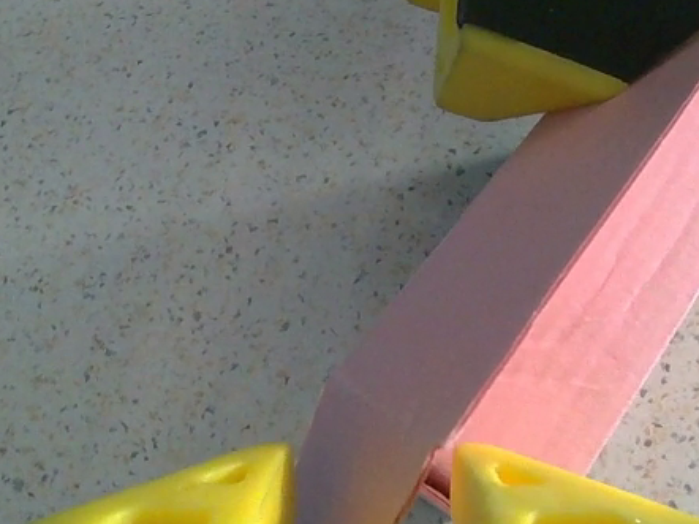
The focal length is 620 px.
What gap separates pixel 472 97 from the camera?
13.0 cm

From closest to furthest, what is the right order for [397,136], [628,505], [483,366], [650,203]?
[628,505]
[483,366]
[650,203]
[397,136]

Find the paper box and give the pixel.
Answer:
[603, 268]

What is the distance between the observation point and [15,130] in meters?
0.285

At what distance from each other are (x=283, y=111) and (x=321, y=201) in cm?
4.9

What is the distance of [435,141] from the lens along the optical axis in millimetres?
256

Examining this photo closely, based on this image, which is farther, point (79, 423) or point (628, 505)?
point (79, 423)

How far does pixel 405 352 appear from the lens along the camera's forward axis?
110mm

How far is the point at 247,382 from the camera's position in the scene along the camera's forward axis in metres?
0.227

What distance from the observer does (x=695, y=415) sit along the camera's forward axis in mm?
204

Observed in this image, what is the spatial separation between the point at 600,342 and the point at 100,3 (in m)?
0.293

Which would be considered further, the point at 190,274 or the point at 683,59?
the point at 190,274

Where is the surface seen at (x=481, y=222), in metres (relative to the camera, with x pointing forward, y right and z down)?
(0.123, 0.027, -0.008)

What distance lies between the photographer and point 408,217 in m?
0.244

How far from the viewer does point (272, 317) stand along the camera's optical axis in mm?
235

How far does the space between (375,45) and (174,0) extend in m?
0.107

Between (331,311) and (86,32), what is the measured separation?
0.194 meters

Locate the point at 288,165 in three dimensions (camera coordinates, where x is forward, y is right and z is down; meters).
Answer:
(0.260, -0.026, -0.041)
